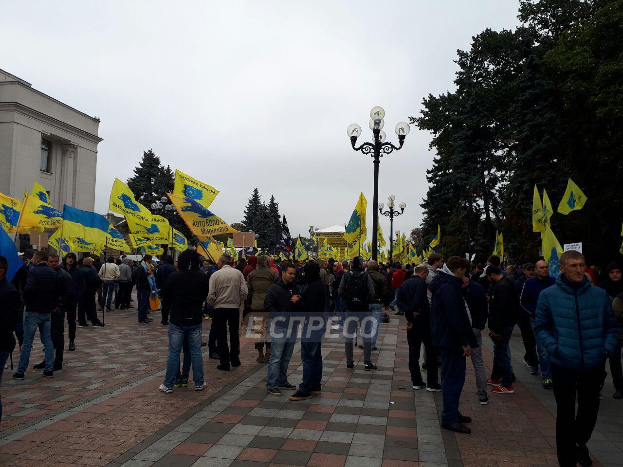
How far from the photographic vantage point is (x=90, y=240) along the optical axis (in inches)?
498

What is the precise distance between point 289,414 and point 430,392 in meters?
2.35

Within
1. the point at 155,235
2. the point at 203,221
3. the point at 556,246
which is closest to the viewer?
the point at 556,246

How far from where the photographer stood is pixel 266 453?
4.62 meters

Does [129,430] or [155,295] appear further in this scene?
[155,295]

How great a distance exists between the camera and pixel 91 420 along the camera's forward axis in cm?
554

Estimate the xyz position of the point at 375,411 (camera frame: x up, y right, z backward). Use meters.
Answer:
(-2.28, 0.82, -6.02)

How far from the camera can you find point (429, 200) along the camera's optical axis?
157ft

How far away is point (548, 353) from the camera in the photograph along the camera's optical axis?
422cm

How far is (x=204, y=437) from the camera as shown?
5.03m

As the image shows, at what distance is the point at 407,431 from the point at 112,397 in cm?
401

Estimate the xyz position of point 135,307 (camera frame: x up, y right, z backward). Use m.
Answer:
(-3.08, -7.32, -19.55)

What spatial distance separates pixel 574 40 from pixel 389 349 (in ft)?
60.1

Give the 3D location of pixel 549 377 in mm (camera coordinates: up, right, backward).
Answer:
(-2211, 3655, -7242)

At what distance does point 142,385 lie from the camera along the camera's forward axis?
7.14m

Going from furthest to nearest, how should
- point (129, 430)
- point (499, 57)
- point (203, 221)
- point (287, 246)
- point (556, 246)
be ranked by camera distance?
point (499, 57), point (287, 246), point (203, 221), point (556, 246), point (129, 430)

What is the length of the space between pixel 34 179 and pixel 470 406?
49817 mm

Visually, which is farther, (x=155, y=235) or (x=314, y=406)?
(x=155, y=235)

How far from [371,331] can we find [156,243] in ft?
30.9

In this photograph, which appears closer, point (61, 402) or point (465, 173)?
point (61, 402)

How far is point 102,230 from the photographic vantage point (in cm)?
1304

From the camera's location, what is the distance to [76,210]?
1237cm

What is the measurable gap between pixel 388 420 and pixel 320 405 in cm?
100
